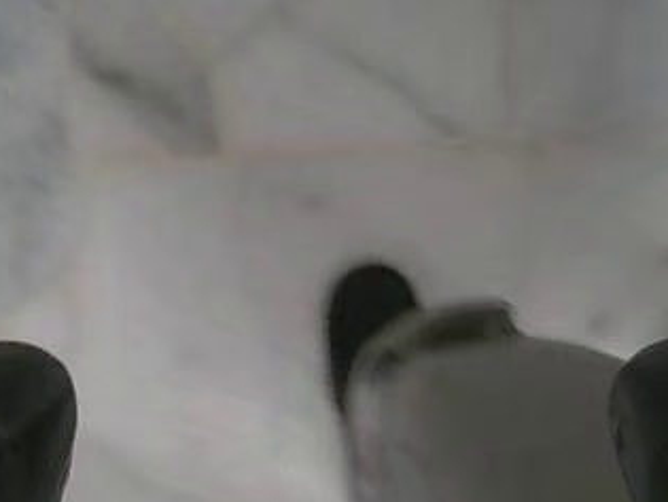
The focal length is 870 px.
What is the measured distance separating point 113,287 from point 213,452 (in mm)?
140

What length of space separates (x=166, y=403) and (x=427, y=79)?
0.289 m

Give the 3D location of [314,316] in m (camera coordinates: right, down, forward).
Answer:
(-0.014, 0.047, 0.612)

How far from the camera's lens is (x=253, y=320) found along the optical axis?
611mm

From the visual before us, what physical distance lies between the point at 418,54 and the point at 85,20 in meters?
0.222

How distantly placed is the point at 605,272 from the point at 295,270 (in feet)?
0.703

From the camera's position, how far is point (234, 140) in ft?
1.960

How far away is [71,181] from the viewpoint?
0.600 meters

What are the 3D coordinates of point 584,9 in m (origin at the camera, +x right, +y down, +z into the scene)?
(0.162, -0.156, 0.592)

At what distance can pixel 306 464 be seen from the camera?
62.3 centimetres

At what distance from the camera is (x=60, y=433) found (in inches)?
3.62

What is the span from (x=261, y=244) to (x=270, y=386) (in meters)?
0.102

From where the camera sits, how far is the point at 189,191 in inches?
23.68

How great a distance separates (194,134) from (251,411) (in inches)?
7.85

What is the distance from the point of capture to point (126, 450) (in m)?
0.619

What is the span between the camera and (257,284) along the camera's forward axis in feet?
1.998

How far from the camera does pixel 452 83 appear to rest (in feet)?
1.952

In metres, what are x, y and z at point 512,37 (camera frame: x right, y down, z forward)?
(0.116, -0.139, 0.592)
